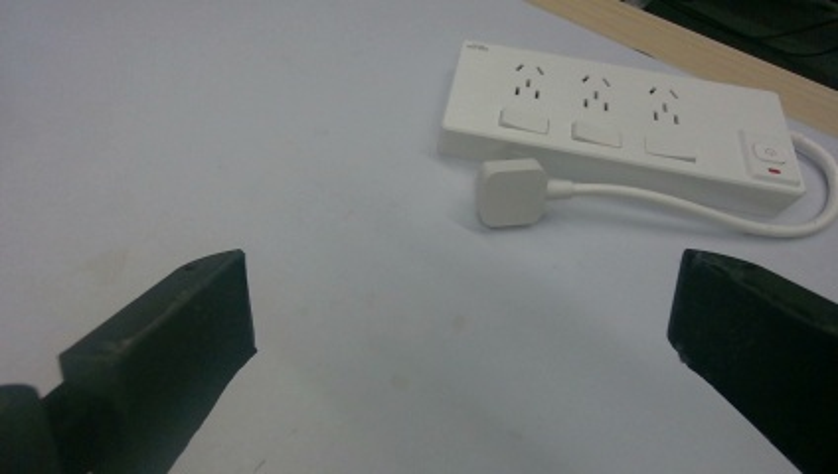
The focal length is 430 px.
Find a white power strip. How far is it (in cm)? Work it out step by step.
Position in the image: (682, 137)
Opposite edges: (451, 96), (795, 159)
Span in the image = sqrt((795 - 451)**2 + (159 - 96)**2) = 350 px
Real span ~ 20.7 cm
Depth = focal length * real span / span in the image = 430 * 20.7 / 350 = 25.4 cm
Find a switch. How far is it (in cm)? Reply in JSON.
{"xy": [518, 119], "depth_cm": 26.1}
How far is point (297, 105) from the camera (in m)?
0.295
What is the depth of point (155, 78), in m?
0.304
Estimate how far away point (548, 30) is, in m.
0.349
